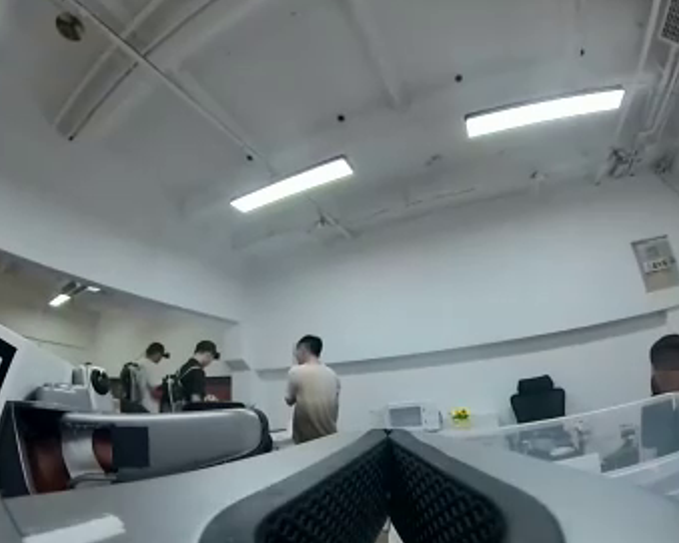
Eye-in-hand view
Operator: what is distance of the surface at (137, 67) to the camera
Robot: 1.87 meters
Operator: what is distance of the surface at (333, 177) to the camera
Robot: 2.42 meters
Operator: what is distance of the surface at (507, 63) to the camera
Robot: 1.89 meters
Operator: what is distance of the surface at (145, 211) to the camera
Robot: 3.10 meters
